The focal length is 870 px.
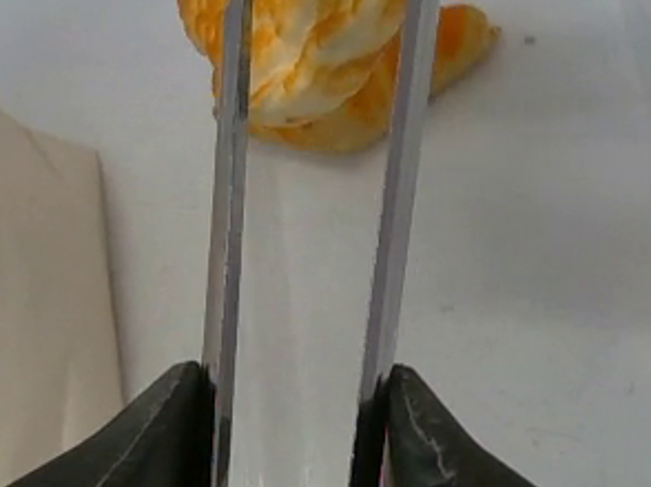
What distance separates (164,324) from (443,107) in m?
0.210

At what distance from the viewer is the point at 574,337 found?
382 millimetres

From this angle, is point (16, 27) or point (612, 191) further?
point (16, 27)

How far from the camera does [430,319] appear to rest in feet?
1.394

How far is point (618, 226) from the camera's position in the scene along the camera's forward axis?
385 mm

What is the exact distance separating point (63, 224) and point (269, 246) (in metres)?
0.130

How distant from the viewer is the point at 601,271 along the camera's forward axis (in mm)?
384

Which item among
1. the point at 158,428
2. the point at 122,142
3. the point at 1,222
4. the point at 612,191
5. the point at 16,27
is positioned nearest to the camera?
the point at 158,428

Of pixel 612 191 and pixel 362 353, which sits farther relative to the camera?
pixel 362 353

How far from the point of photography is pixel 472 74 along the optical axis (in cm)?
45.0

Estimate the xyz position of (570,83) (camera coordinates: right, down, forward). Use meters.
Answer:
(0.117, -0.077, 0.418)

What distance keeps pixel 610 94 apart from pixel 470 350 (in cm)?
13.6

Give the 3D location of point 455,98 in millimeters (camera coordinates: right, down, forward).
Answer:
(67, -74, 451)

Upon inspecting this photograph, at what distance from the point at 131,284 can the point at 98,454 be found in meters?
0.459

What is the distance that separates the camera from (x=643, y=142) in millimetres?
389

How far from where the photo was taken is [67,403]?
18.81 inches

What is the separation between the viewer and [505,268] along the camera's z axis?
0.410 meters

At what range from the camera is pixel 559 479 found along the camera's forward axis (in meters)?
0.369

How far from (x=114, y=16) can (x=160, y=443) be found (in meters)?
0.574

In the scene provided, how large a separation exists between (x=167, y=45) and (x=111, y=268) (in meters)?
0.156

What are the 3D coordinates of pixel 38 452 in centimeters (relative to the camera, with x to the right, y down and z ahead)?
(-15.1, 11.0, 45.1)

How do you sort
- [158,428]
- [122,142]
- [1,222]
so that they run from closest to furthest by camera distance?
[158,428] → [1,222] → [122,142]

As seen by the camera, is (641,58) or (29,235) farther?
(29,235)
